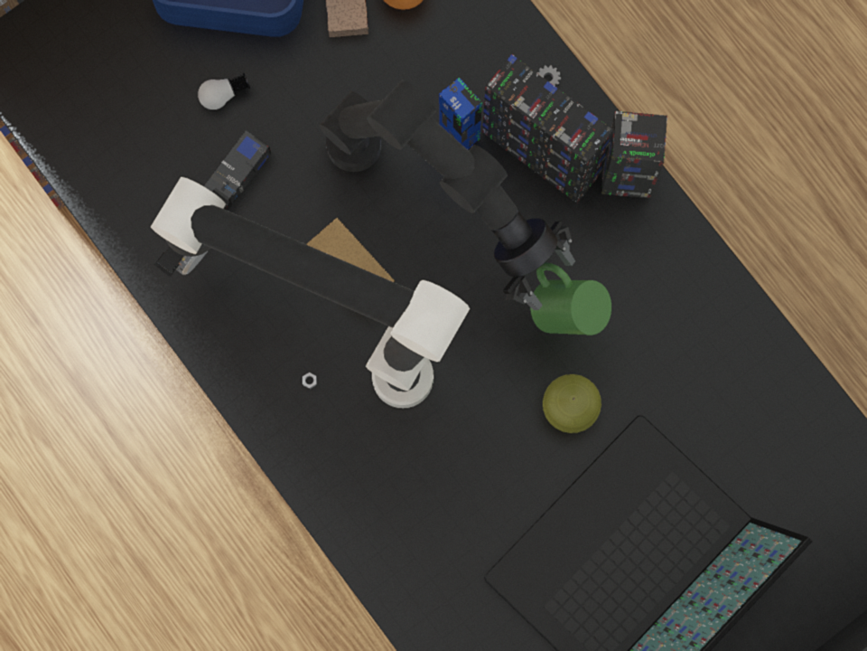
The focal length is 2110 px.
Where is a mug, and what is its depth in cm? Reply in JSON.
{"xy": [570, 304], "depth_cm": 280.2}
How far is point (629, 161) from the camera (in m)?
2.875
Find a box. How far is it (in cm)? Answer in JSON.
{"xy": [461, 113], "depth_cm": 289.0}
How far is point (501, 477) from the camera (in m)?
2.980
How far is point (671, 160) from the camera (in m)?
4.030
